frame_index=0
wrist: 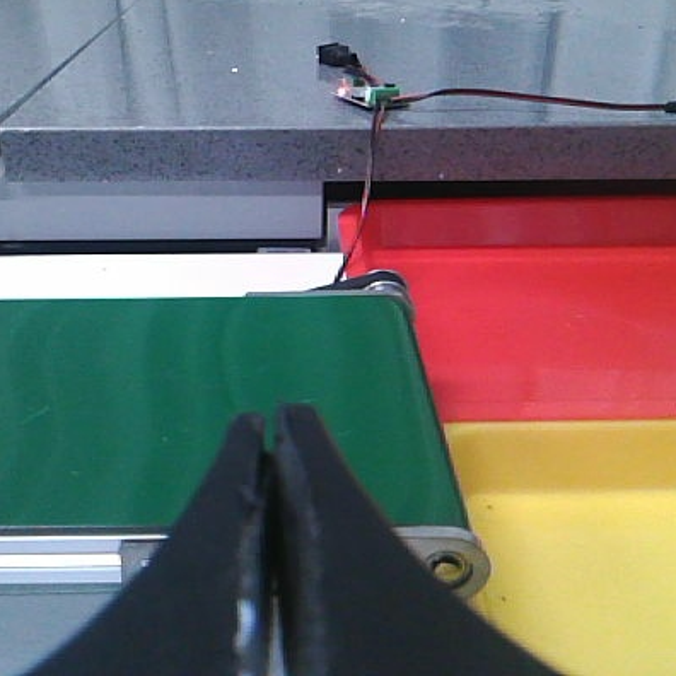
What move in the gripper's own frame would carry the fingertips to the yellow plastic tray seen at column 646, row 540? Right 15.2 centimetres; down 16.4 centimetres; forward 18.6 centimetres
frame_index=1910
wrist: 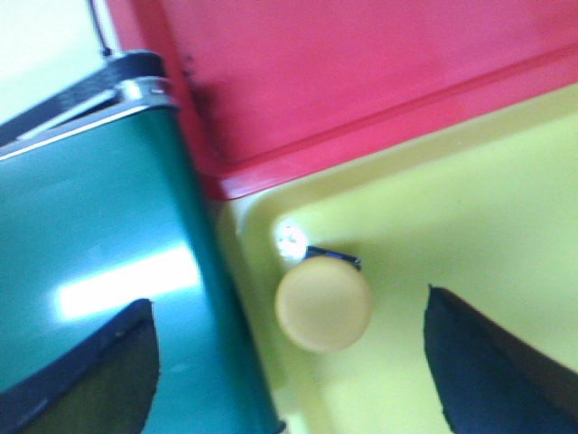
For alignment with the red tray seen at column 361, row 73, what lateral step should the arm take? Right 3.8 centimetres
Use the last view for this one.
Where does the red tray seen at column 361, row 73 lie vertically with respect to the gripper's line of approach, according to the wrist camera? Up 5.3 centimetres
